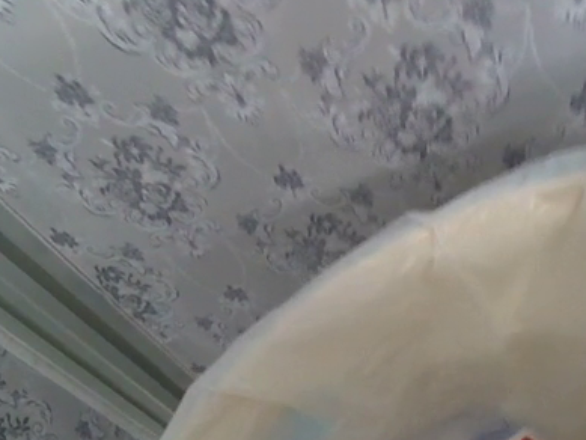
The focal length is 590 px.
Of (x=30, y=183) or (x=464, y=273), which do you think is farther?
(x=30, y=183)

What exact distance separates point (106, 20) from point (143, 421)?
0.780 ft

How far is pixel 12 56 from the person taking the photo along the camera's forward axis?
0.21 m

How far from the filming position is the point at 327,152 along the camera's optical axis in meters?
0.23

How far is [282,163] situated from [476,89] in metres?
0.08

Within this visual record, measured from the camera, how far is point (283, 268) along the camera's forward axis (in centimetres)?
28.8

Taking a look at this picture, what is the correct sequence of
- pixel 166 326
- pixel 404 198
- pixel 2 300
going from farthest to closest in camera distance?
pixel 166 326
pixel 2 300
pixel 404 198

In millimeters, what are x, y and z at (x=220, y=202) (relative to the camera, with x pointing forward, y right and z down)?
(258, -31, -7)

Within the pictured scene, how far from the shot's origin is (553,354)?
181mm

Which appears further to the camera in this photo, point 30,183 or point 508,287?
point 30,183

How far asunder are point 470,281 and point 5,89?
0.580 ft

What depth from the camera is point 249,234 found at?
0.890ft

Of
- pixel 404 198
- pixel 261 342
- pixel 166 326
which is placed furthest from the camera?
pixel 166 326

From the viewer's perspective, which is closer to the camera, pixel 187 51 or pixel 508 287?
pixel 508 287

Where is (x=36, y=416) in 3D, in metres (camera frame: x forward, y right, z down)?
(0.290, -0.127, 0.097)

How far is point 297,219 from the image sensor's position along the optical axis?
262 mm

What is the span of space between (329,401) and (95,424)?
0.673 feet

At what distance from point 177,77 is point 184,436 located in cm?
12.4

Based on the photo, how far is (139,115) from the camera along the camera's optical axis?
0.23m

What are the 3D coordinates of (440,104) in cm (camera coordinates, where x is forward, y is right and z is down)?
(21.4, 5.3, -4.1)

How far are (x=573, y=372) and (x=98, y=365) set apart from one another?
23.6cm

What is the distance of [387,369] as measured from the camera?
0.578 ft

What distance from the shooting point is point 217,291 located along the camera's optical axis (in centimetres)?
30.5
